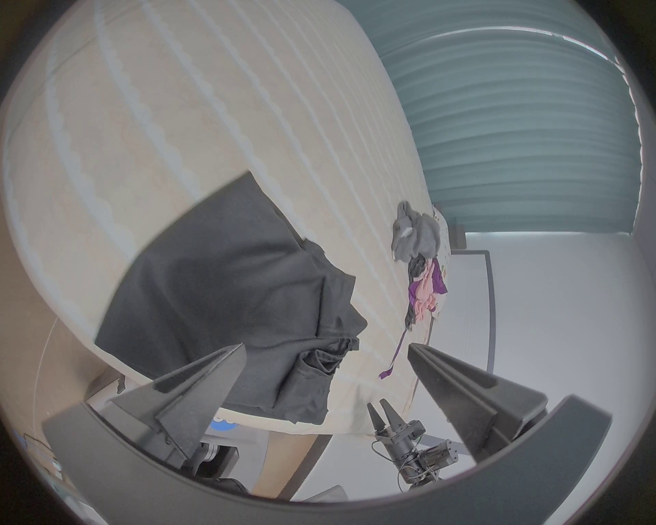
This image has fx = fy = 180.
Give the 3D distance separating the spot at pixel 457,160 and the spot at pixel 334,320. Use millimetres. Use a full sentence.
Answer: The segment joining the spot at pixel 457,160 and the spot at pixel 334,320 has a length of 1641 millimetres.
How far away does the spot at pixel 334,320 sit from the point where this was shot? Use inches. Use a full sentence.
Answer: From where the picture was taken, the spot at pixel 334,320 is about 10.5 inches away.
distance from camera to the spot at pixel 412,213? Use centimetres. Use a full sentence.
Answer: The distance between the lens and the spot at pixel 412,213 is 55.8 centimetres.
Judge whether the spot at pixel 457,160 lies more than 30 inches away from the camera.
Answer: yes
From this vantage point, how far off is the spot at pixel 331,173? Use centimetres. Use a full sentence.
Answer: The distance from the camera to the spot at pixel 331,173 is 28.1 centimetres.
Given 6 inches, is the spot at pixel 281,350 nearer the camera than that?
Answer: no
